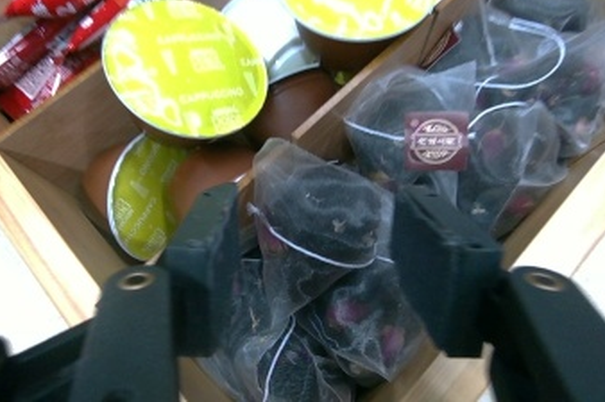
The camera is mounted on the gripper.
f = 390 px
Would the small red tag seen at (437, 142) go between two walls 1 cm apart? No
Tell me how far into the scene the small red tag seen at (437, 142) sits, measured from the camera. 12.9 cm
